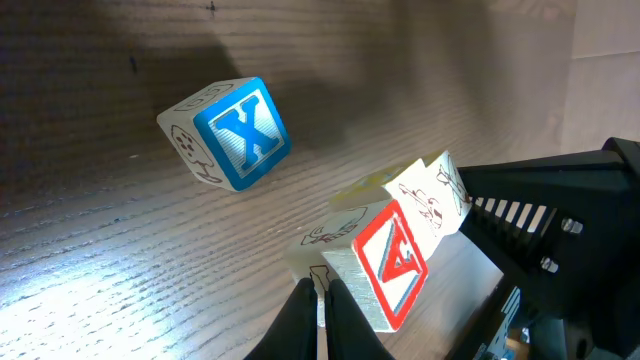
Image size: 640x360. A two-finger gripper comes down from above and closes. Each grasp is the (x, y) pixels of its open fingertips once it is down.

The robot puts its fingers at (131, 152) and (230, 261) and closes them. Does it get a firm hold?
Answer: No

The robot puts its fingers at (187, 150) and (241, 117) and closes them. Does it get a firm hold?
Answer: No

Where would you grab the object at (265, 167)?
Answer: [[165, 61], [238, 199]]

